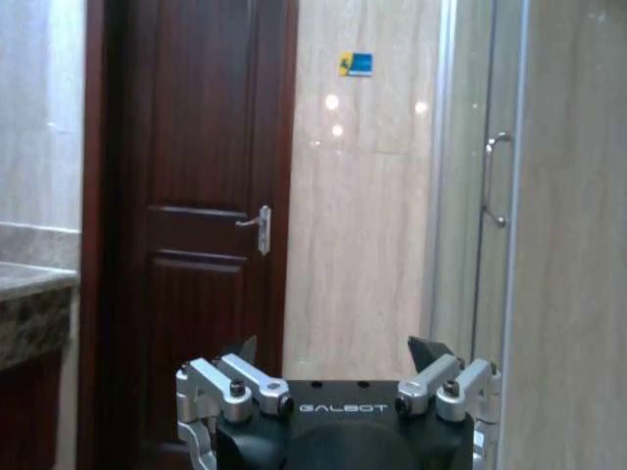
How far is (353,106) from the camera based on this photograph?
3.834 ft

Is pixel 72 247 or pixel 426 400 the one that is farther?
pixel 72 247

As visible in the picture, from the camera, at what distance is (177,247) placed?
132.8 centimetres

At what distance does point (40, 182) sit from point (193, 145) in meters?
0.611

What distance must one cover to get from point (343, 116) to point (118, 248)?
1026mm

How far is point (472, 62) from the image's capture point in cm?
110.3

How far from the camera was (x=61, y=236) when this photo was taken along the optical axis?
4.080 feet

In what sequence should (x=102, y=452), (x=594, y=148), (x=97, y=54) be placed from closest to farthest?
(x=594, y=148)
(x=97, y=54)
(x=102, y=452)

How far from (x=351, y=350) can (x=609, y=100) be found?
1.103 meters

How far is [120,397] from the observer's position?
1363 millimetres

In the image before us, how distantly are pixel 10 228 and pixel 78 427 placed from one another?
0.657 metres

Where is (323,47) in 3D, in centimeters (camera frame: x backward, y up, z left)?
(-117.5, 53.7, -2.8)

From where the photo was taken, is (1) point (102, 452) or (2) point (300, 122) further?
(1) point (102, 452)

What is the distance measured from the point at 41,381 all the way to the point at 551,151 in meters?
2.021

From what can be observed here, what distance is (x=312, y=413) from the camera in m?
0.124

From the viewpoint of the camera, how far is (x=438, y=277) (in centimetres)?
113.9

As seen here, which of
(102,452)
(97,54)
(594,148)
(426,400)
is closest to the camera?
(426,400)

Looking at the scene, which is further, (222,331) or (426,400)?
(222,331)

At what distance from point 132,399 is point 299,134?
3.635 ft

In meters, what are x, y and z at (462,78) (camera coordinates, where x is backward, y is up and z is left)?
(-1.111, 0.426, -0.516)

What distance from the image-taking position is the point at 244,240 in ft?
4.275

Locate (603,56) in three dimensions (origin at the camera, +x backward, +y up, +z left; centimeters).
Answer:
(-107.8, 47.0, -98.1)

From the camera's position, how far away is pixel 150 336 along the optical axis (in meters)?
1.348
